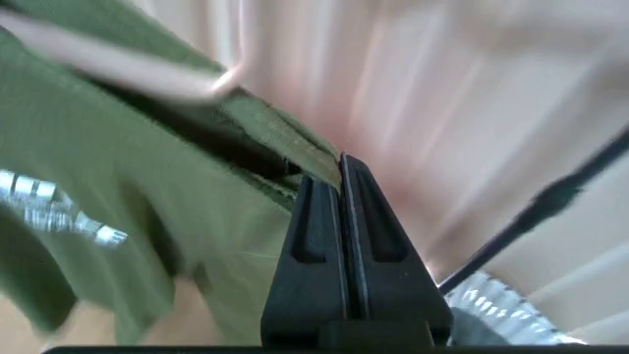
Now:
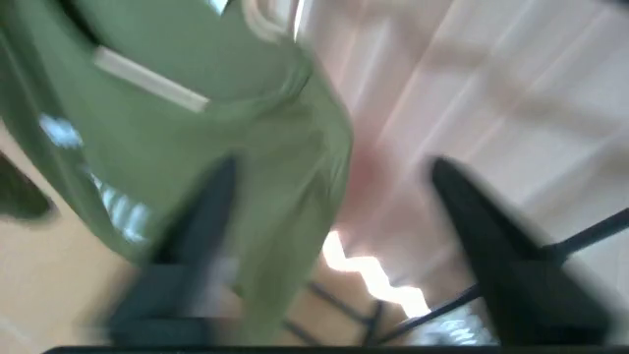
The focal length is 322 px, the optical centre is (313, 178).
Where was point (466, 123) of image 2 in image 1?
[435, 70]
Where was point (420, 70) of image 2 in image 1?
[373, 19]
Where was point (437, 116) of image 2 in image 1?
[403, 69]
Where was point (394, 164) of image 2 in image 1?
[369, 134]
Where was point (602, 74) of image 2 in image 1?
out of view
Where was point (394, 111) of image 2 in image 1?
[356, 74]
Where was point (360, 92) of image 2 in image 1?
[316, 61]
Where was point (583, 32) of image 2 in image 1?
out of view
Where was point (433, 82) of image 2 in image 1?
[391, 30]
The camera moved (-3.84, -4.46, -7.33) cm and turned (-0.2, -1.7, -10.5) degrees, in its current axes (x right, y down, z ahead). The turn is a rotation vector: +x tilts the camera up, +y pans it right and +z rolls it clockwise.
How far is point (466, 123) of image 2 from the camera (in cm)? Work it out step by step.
Match in image 1: (435, 70)
Lens distortion: small
With the camera's turn undone = (435, 70) rotated by (0.2, 1.7, 10.5) degrees = (464, 93)
Disparity in y = 93 − 123 = -30 px
Pixels from centre = 93 − 178 = -85 px
Depth = (focal length × move down − pixels from centre × move ahead) / disparity = (322 × (-4.46) − (-85) × (-7.33)) / (-30) = (-1436.12 − 623.05) / (-30) = -2059.17 / (-30) = 68.6 cm
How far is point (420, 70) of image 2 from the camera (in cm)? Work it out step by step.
Match in image 1: (373, 19)
Lens distortion: small
With the camera's turn undone = (373, 19) rotated by (0.2, 1.7, 10.5) degrees = (411, 31)
Disparity in y = 31 − 70 = -39 px
Pixels from centre = 31 − 178 = -147 px
Depth = (focal length × move down − pixels from centre × move ahead) / disparity = (322 × (-4.46) − (-147) × (-7.33)) / (-39) = (-1436.12 − 1077.51) / (-39) = -2513.63 / (-39) = 64.5 cm
